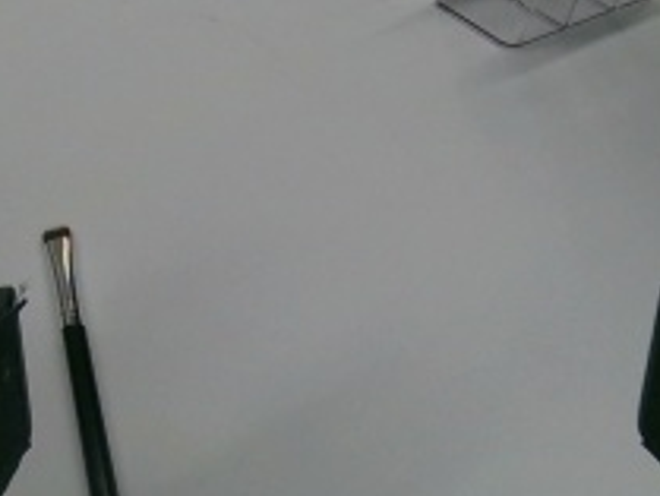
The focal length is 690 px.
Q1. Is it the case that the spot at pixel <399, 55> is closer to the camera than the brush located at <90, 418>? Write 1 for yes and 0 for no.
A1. 0

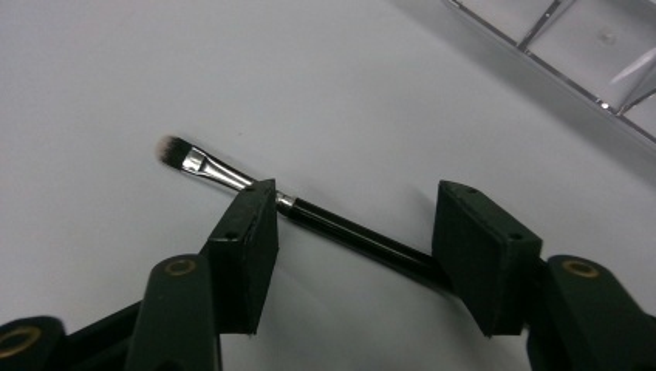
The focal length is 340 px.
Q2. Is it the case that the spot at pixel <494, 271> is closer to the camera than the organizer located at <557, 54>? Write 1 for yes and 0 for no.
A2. 1

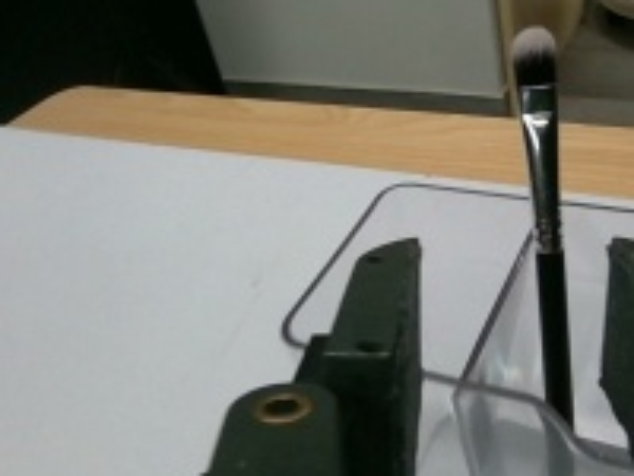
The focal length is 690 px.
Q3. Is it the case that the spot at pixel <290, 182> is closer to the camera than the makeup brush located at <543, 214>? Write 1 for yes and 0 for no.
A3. 0

